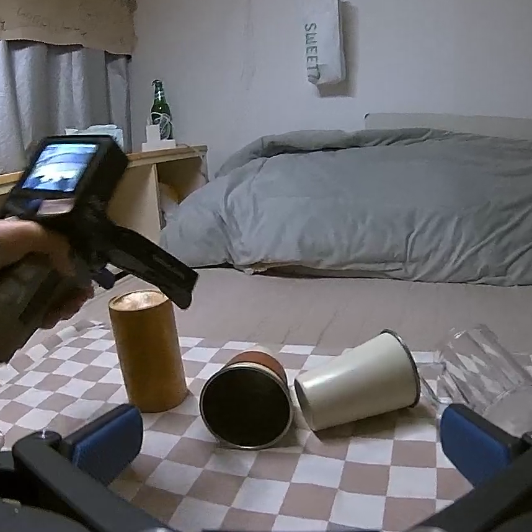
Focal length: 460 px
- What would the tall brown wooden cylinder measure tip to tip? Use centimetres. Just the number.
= 13.4
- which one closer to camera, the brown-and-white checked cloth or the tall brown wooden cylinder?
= brown-and-white checked cloth
